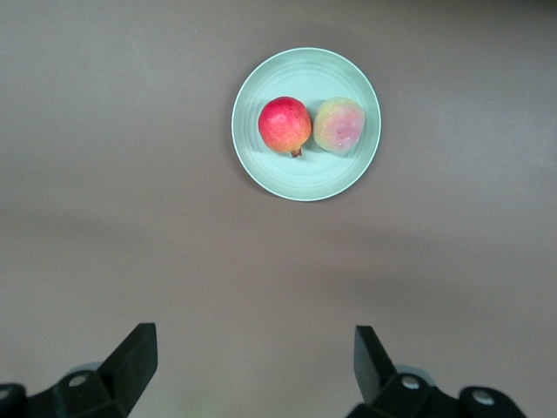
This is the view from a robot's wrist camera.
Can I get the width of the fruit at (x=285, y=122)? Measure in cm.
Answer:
Roughly 7.7 cm
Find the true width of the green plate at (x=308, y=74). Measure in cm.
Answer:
Roughly 22.6 cm
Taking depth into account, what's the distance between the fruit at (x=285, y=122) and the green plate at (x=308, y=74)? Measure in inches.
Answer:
Roughly 4.3 in
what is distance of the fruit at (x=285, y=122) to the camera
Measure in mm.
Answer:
Roughly 454 mm
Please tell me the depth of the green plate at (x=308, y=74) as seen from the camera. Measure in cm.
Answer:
Roughly 51.0 cm
